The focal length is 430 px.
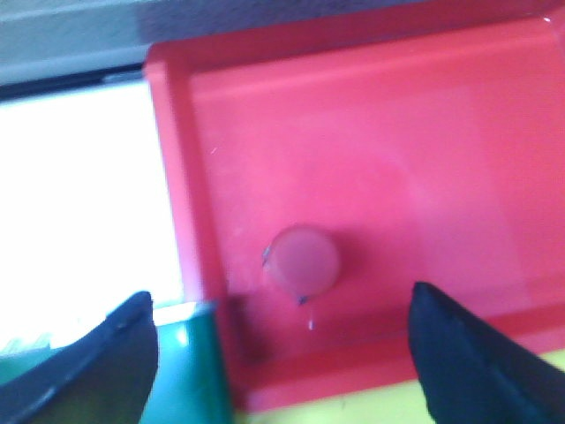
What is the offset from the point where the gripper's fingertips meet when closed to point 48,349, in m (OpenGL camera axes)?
(-0.114, -0.038, -0.092)

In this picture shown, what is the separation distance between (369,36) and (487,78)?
0.312 feet

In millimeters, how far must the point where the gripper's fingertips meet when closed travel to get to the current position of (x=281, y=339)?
171

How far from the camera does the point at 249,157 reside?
0.306m

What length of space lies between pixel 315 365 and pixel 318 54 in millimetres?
212

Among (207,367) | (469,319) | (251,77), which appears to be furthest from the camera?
(251,77)

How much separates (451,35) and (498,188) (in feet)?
0.388

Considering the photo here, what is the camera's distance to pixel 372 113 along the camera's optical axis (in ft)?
1.031

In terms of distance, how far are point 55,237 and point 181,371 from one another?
14.4 centimetres

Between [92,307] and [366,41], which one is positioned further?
[366,41]

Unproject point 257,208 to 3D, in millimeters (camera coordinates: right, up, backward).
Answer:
(-19, -4, -298)

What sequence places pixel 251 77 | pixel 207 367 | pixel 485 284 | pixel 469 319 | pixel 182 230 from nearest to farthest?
pixel 469 319, pixel 207 367, pixel 182 230, pixel 485 284, pixel 251 77

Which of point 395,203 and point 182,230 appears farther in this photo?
point 395,203

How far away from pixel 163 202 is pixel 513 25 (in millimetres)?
289

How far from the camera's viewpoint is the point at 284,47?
11.68 inches

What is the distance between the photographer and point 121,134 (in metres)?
0.307

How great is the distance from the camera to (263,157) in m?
0.306

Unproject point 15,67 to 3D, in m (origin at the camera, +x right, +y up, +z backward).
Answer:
(-0.162, 0.081, -0.262)

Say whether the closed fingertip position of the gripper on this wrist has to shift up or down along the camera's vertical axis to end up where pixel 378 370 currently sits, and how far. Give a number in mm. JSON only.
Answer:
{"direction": "down", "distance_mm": 63}

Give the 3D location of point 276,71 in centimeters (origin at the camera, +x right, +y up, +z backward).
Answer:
(-0.6, 9.5, -31.5)

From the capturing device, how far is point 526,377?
71mm

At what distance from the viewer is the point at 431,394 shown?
103 millimetres

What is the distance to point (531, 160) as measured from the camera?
1.015 ft

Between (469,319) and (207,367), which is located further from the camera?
(207,367)

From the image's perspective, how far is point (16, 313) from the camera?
0.280m

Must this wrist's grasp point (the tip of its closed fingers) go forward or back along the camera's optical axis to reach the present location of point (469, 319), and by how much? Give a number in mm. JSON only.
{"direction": "back", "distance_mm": 24}

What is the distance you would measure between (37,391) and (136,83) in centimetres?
27.9
